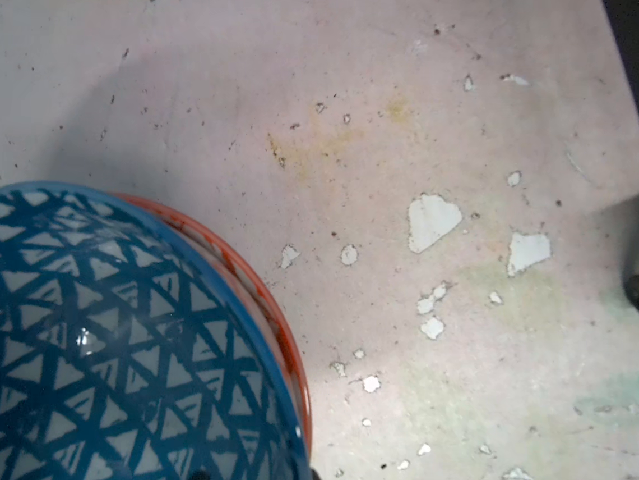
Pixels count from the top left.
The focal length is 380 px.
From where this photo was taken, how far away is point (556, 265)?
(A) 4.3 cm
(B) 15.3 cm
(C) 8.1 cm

B

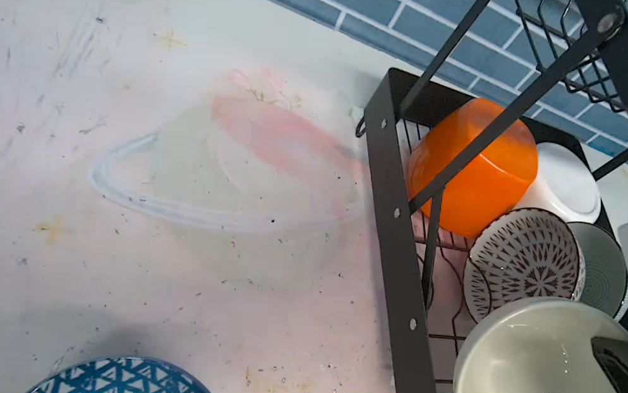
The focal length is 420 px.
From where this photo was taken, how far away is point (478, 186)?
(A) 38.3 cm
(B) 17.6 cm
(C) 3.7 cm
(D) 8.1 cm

A

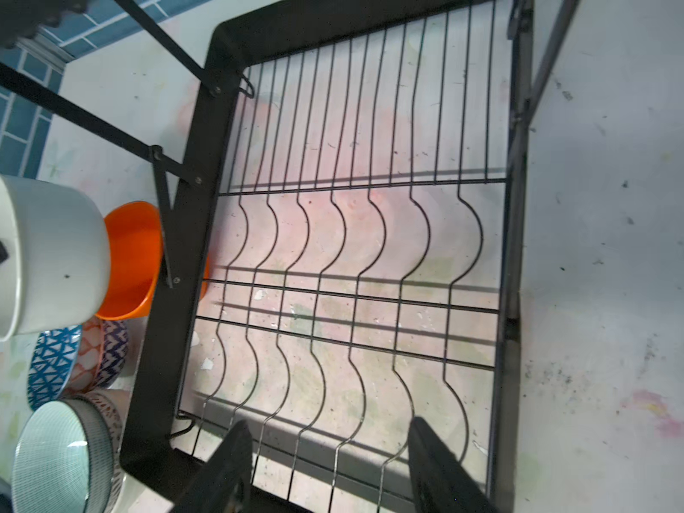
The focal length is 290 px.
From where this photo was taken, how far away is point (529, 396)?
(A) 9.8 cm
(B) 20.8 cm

B

